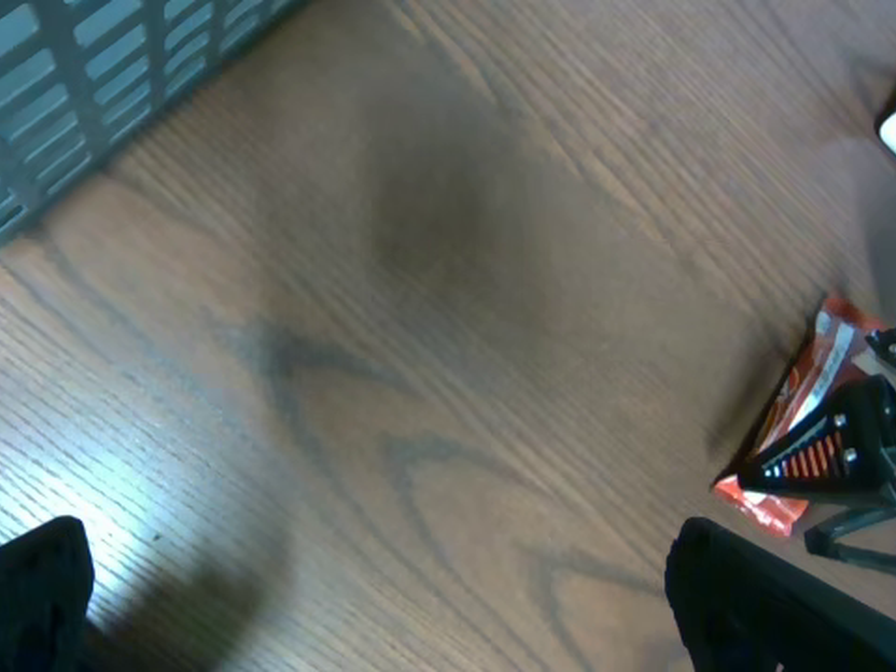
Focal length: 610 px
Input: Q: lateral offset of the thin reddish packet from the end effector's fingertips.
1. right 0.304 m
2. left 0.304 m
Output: 1
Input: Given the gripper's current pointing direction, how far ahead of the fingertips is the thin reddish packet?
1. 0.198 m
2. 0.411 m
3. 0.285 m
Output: 3
